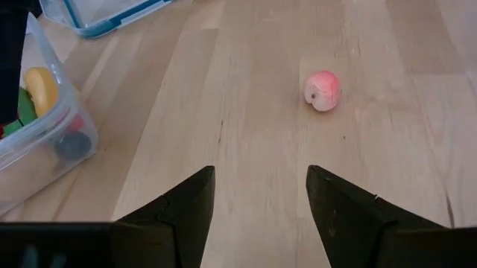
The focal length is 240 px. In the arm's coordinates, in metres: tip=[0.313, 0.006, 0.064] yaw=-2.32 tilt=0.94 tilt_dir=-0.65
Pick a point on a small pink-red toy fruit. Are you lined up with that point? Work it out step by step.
Small pink-red toy fruit: pixel (322, 85)
Spot straight below the gripper: (268, 219)
Gap right in the picture ≈ 0.049 m
Gap up in the picture ≈ 0.094 m
Picture right, in the arm's axes = (cos(yaw), sin(yaw)) = (cos(-2.32), sin(-2.32)) = (-0.681, -0.732)
Picture up, in the arm's axes = (-sin(yaw), cos(yaw)) = (0.732, -0.681)
Move = gap right × picture right + gap up × picture up = 0.049 × (-0.681, -0.732) + 0.094 × (0.732, -0.681) = (0.035, -0.100) m
Target = tip + move = (0.313, 0.006) + (0.035, -0.100) = (0.348, -0.094) m
Distance to move = √(0.035² + (-0.100)²) = 0.106 m
Lined up (within 0.02 m)? 0.106 ≥ 0.02, so no
